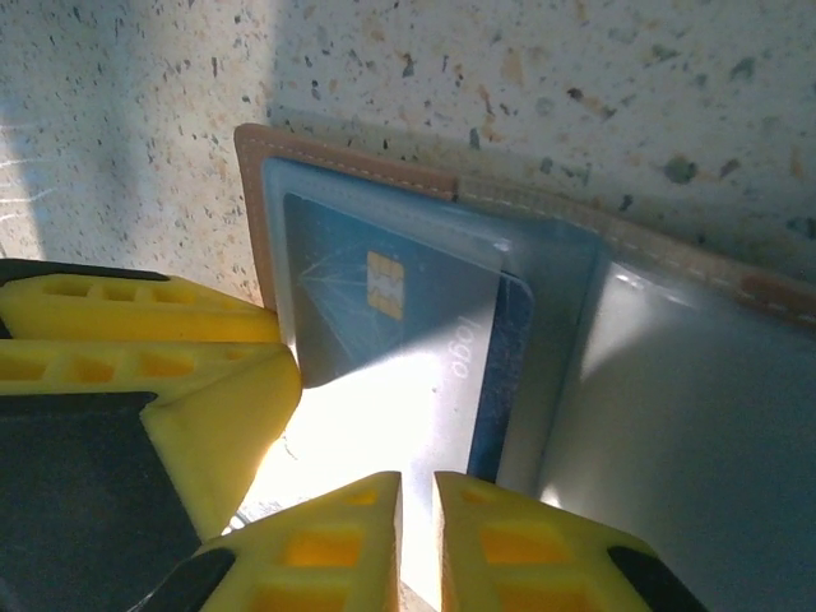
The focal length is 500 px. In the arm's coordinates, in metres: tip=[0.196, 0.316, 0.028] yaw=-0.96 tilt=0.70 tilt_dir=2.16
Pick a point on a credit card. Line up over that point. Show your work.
Credit card: pixel (383, 319)
Where the gripper would land: (443, 471)
Offset right in the picture ≈ -0.013 m
Offset up in the picture ≈ 0.030 m
Picture right, in the arm's axes = (cos(yaw), sin(yaw)) = (cos(-0.96), sin(-0.96)) = (0.574, -0.819)
Picture up, in the arm's axes = (-sin(yaw), cos(yaw)) = (0.819, 0.574)
Move = offset right × picture right + offset up × picture up = -0.013 × (0.574, -0.819) + 0.030 × (0.819, 0.574) = (0.017, 0.028) m
Target = tip + move = (0.196, 0.316) + (0.017, 0.028) = (0.213, 0.344) m
Length of the move = √(0.017² + 0.028²) = 0.033 m
Lined up to begin with (within 0.02 m)? 0.033 ≥ 0.02, so no
